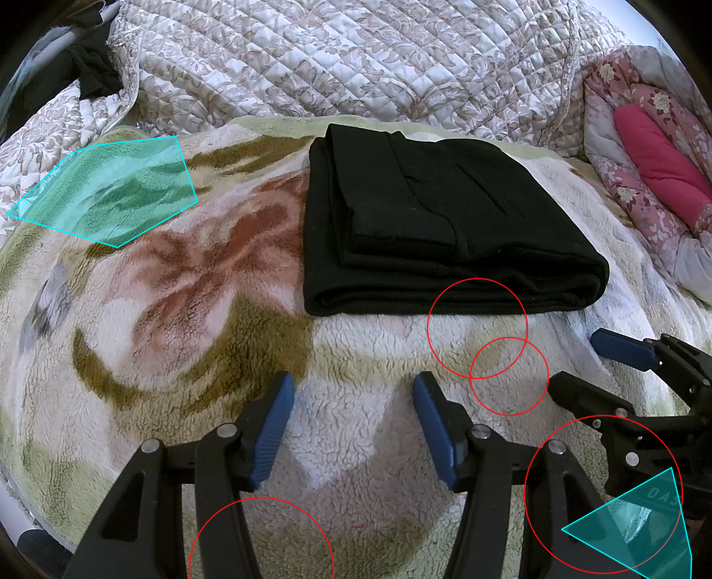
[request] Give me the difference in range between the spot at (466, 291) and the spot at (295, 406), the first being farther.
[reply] approx. 2.4 centimeters
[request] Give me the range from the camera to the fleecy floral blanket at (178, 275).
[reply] approx. 16.4 centimeters
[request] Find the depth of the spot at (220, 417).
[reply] approx. 10.4 centimeters
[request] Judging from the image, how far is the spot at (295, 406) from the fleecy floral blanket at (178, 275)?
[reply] approx. 13.0 centimeters
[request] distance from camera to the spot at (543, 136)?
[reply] approx. 35.5 centimeters
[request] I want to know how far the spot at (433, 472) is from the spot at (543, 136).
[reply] approx. 58.2 centimeters
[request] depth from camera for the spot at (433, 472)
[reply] approx. 9.3 centimeters
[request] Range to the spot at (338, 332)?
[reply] approx. 12.9 centimeters
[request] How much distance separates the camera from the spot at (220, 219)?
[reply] approx. 19.3 centimeters
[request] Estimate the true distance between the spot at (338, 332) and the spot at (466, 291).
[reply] approx. 6.8 centimeters
